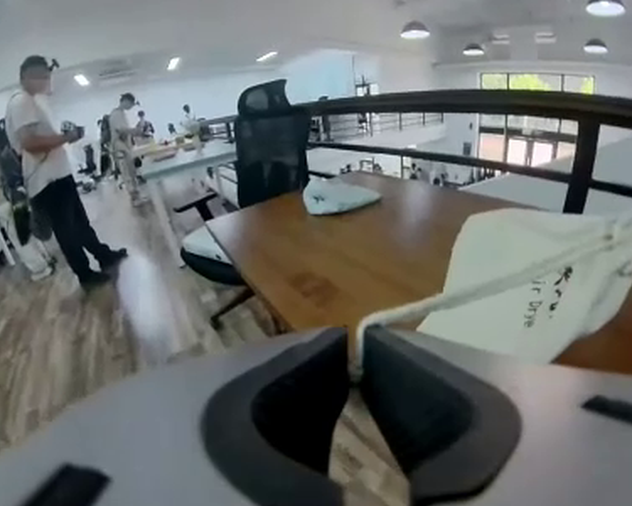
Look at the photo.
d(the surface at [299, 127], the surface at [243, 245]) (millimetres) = 775
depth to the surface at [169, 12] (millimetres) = 2313
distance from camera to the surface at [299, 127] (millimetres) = 1082
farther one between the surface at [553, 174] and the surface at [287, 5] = surface at [287, 5]
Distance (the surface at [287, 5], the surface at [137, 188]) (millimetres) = 3813
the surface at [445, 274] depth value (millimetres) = 374
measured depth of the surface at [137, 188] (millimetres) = 3368
